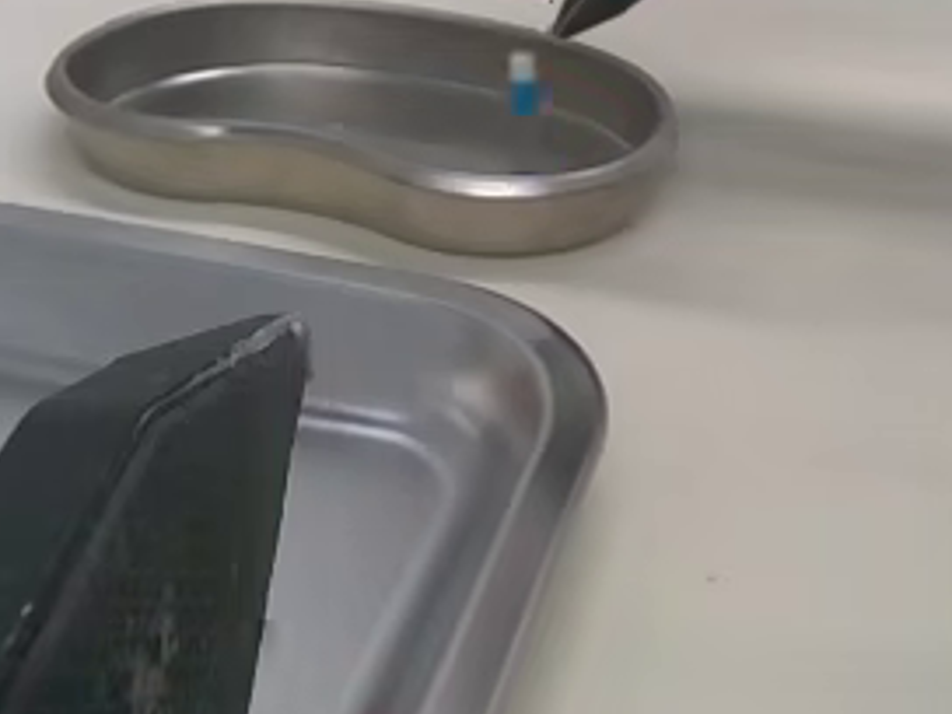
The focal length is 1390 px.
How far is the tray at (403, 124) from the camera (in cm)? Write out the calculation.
Real size ≈ 17.4 cm
Opposite edges: (57, 61), (666, 172)
Size in pixels = √((666 − 57)² + (172 − 61)²) = 619 px
Depth = focal length × real size / size in pixels = 1390 × 17.4 / 619 = 39.1 cm
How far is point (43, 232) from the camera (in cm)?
29.3
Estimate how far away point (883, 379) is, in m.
0.32
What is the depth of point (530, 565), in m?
0.22
